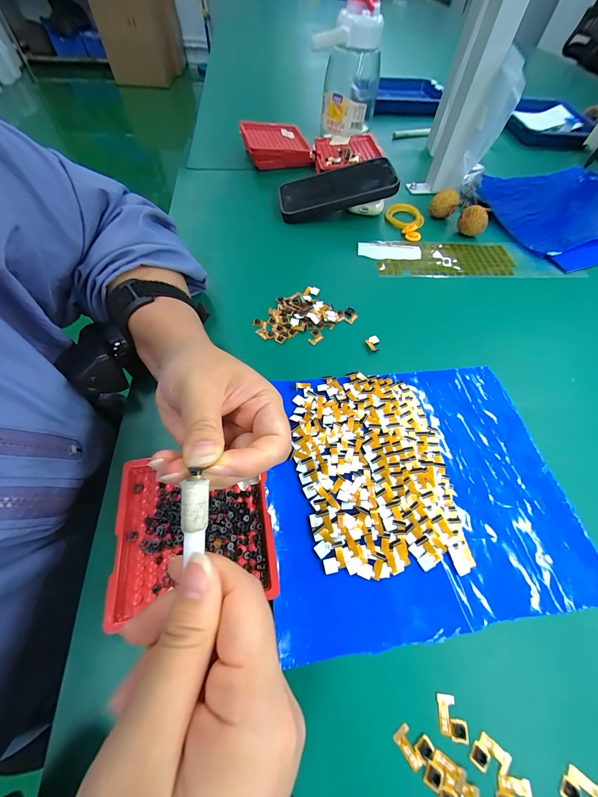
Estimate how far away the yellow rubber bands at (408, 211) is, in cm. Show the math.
Opposite edges: (384, 216), (423, 216)
Physical span: about 5.6 cm
Span in the image = 423 - 384 = 39 px
Focal length: about 290 px
Distance from the camera = focal length * physical span / span in the image = 290 * 5.6 / 39 = 41.6 cm
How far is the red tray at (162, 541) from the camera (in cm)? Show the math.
Opposite edges: (107, 582), (278, 582)
Physical span: about 11.6 cm
Span in the image = 278 - 107 = 171 px
Distance from the camera = focal length * physical span / span in the image = 290 * 11.6 / 171 = 19.7 cm
